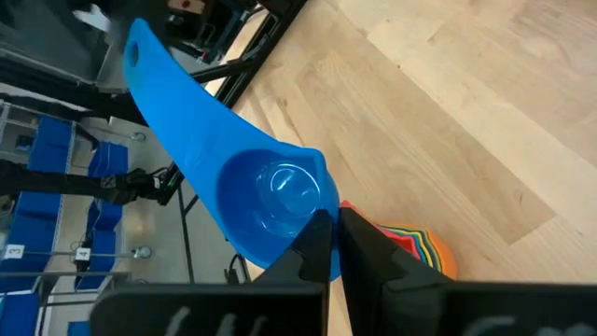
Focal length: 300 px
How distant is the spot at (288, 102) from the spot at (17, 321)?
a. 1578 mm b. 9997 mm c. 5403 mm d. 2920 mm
d.
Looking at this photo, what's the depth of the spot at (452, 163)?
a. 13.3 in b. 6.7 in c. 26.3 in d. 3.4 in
a.
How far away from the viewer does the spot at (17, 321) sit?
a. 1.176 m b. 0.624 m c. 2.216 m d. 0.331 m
c.
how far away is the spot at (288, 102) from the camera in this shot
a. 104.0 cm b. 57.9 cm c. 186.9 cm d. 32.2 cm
b.
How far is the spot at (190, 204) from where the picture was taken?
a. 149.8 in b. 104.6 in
b.
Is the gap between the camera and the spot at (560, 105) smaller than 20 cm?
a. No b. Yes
a.
